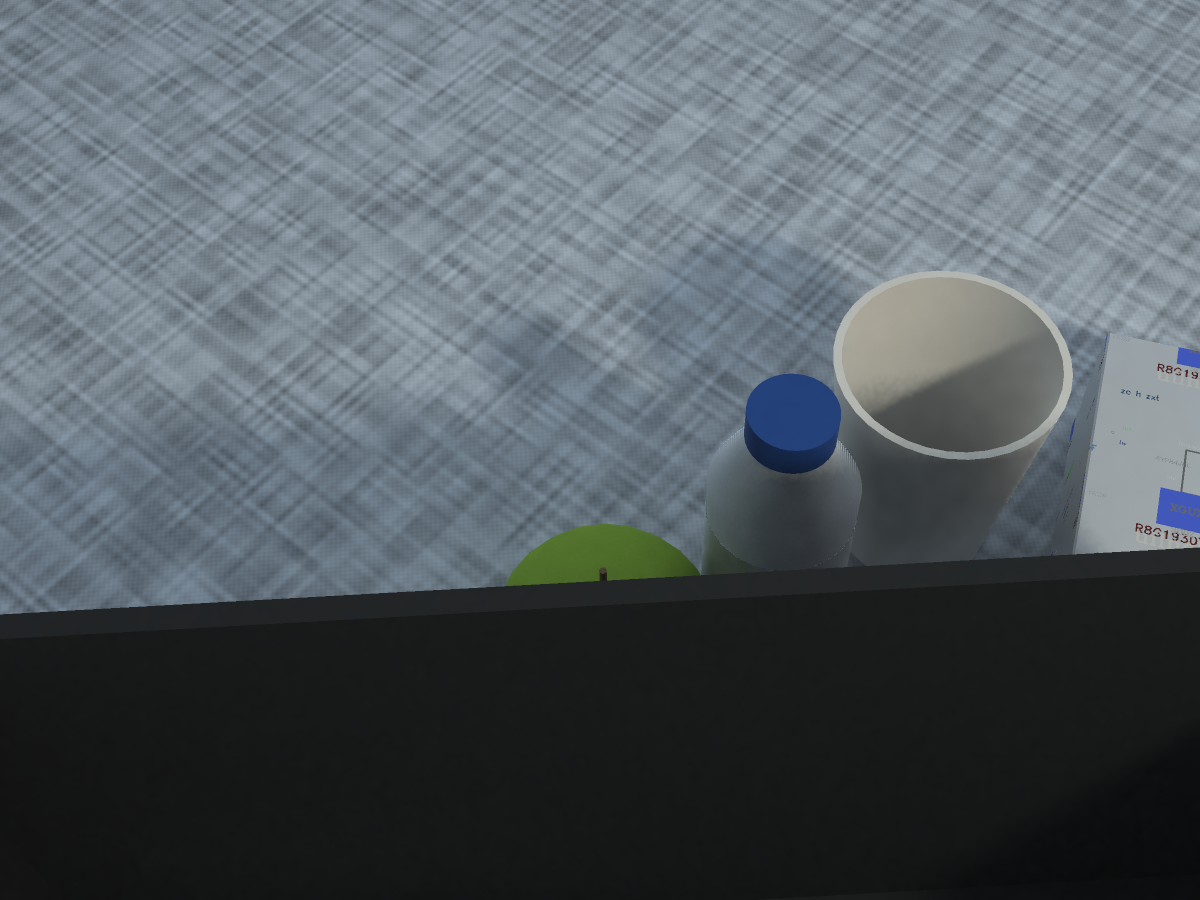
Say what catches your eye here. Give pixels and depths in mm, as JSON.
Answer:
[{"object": "bottle", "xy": [782, 484], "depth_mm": 517}]

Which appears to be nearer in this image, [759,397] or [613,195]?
[759,397]

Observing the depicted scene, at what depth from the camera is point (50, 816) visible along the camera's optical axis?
1.527 ft

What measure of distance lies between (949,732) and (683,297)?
0.308 metres

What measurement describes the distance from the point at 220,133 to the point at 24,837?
402mm

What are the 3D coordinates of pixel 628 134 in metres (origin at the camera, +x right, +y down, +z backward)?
(0.014, -0.151, -0.771)

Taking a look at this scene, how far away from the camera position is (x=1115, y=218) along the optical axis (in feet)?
2.407

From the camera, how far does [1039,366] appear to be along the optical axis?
0.577 m

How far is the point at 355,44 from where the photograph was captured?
31.90 inches

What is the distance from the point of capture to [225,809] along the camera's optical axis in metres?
0.468

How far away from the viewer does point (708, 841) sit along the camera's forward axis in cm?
50.9

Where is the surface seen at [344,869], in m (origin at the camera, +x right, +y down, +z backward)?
(-0.081, 0.133, -0.513)

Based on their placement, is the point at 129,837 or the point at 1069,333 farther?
the point at 1069,333

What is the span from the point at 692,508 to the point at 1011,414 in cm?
13.1

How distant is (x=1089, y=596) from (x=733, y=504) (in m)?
0.162

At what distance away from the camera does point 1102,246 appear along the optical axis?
724 mm

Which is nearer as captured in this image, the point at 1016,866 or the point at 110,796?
the point at 110,796

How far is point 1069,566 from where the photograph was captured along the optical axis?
0.381 m
